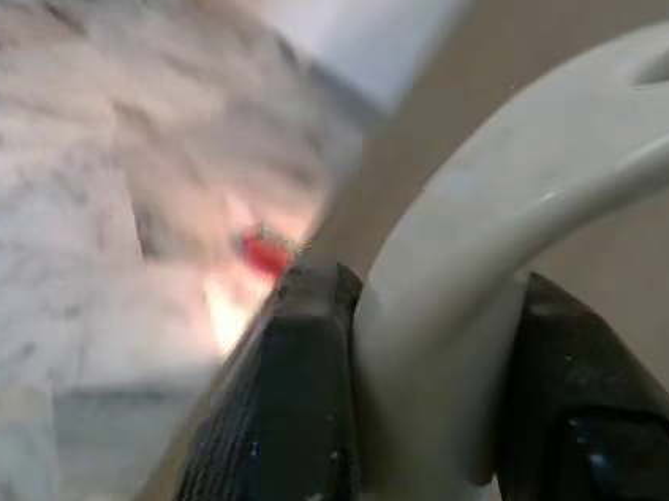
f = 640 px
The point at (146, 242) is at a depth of 128 centimetres.
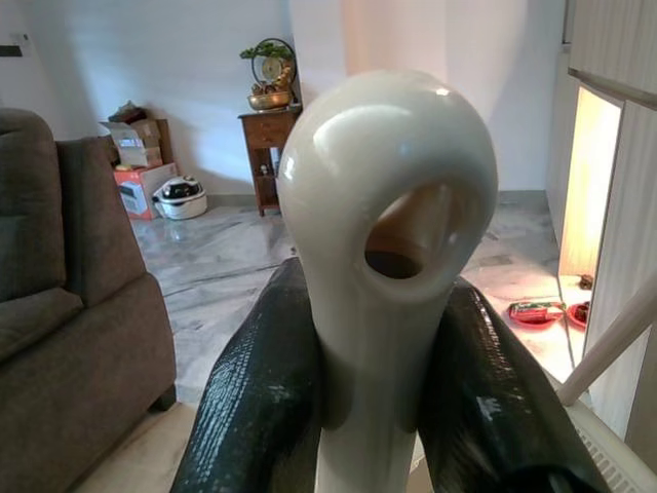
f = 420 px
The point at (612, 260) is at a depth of 91 centimetres.
